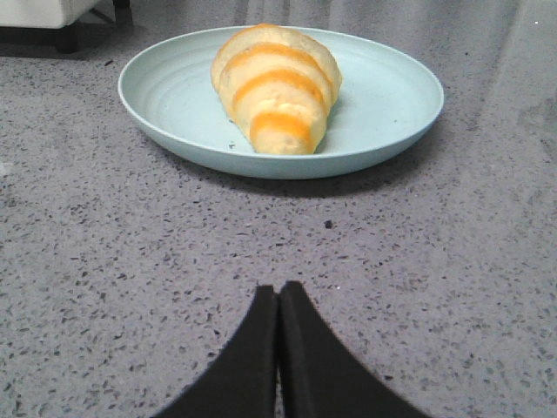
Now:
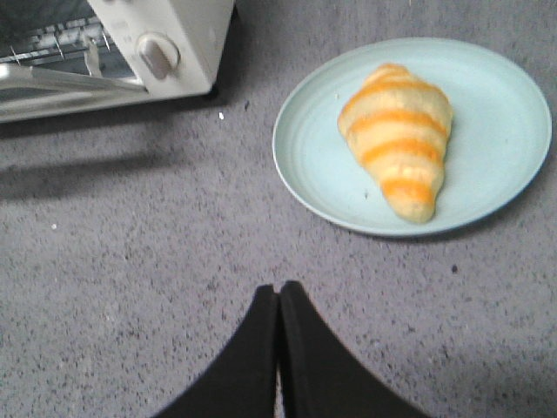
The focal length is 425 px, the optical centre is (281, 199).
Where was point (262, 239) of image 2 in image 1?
[71, 175]
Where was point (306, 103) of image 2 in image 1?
[181, 60]
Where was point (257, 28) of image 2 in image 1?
[146, 17]
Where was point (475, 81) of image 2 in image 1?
[367, 73]
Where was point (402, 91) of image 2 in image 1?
[289, 32]
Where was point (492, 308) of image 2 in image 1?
[373, 268]
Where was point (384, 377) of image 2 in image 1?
[204, 348]
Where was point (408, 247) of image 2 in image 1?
[273, 199]
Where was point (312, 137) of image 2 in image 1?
[180, 92]
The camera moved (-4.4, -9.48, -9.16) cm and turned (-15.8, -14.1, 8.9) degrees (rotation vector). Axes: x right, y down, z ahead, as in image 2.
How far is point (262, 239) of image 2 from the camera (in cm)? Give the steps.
In image 1: (71, 175)
Lens distortion: small
With the camera's turn undone = (71, 175) rotated by (15.8, 14.1, -8.9) degrees = (173, 84)
Shift in y = 84 - 239 = -155 px
Pixels from centre = 84 - 199 = -115 px
Depth = (focal length * move down - pixels from centre * move ahead) / shift = (425 * (-9.48) - (-115) * (-9.16)) / (-155) = (-4029 - 1053.4) / (-155) = -5082.4 / (-155) = 32.8 cm
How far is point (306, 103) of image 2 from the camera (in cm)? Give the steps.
In image 1: (181, 60)
Lens distortion: small
With the camera's turn undone = (181, 60) rotated by (15.8, 14.1, -8.9) degrees = (250, -67)
Shift in y = -67 - 103 = -170 px
Pixels from centre = -67 - 199 = -266 px
Depth = (focal length * move down - pixels from centre * move ahead) / shift = (425 * (-9.48) - (-266) * (-9.16)) / (-170) = (-4029 - 2436.56) / (-170) = -6465.56 / (-170) = 38.0 cm
